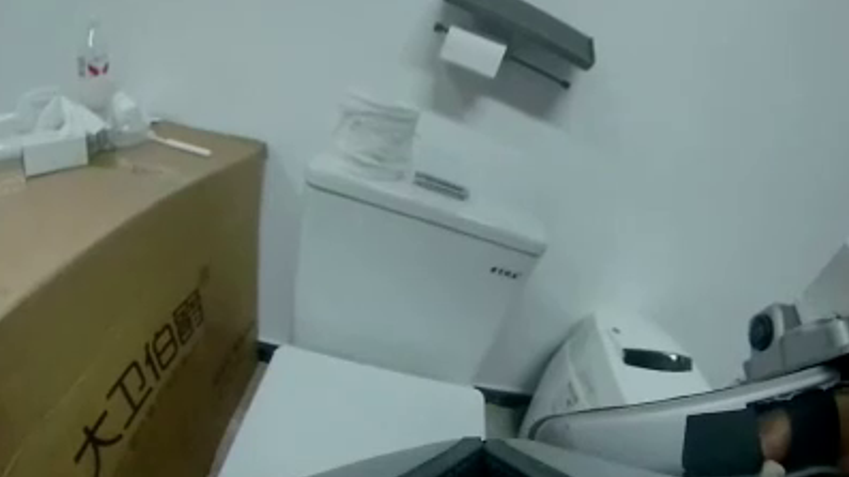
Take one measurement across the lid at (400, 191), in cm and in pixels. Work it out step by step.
True size ~ 34.2 cm
Edges: (311, 163), (544, 236)
Apparent size = sqrt((544 - 311)**2 + (236 - 163)**2) = 244 px
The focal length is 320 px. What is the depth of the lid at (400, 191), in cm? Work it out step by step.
Depth = focal length * true size / apparent size = 320 * 34.2 / 244 = 44.9 cm
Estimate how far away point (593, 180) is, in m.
0.699
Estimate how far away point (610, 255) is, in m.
0.806
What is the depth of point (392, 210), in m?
0.415
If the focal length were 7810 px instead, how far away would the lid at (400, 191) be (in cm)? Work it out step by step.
Depth = focal length * true size / apparent size = 7810 * 34.2 / 244 = 1094.7 cm
